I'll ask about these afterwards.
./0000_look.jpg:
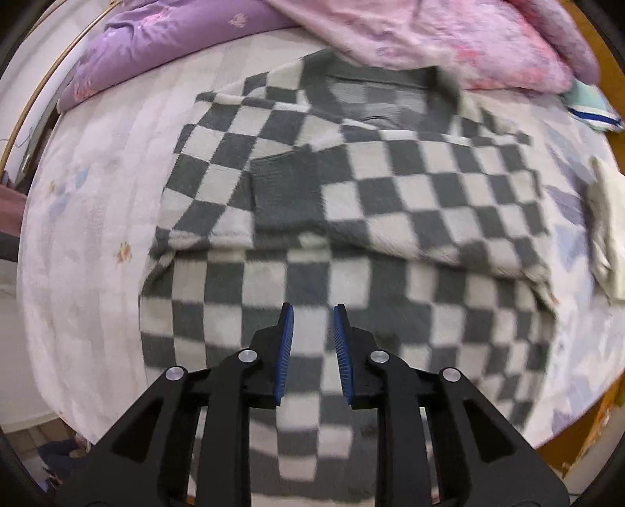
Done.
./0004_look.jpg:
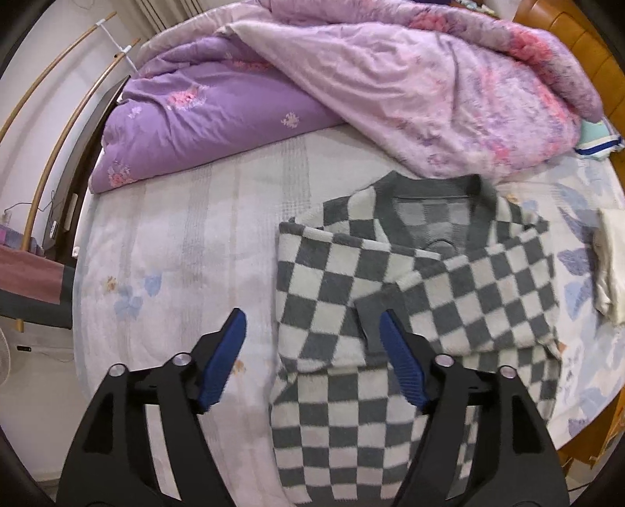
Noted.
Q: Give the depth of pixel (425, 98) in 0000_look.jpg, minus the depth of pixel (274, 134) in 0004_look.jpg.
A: -17.0 cm
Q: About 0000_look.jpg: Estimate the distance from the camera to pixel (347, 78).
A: About 30.0 cm
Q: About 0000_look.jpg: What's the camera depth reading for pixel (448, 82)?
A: About 25.7 cm
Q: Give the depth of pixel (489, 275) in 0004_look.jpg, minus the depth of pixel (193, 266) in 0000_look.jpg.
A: 7.9 cm
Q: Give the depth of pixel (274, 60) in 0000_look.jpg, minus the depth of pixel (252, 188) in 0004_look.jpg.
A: -14.4 cm
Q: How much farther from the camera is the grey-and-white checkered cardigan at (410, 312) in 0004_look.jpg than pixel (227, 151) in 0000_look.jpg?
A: 6.7 cm
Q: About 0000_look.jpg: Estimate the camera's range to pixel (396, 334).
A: About 23.1 cm
